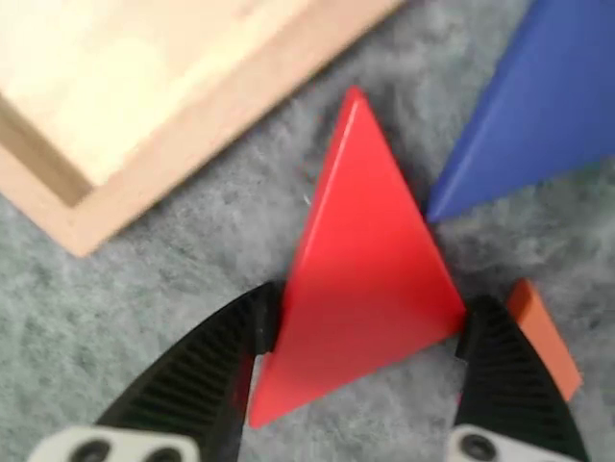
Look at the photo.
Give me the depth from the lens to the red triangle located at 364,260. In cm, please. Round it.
around 10 centimeters

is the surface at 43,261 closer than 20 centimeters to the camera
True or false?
true

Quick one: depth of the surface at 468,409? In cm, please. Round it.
around 8 centimeters

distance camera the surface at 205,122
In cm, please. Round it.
around 9 centimeters

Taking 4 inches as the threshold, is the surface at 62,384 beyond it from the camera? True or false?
true

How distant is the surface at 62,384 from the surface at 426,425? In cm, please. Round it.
around 11 centimeters

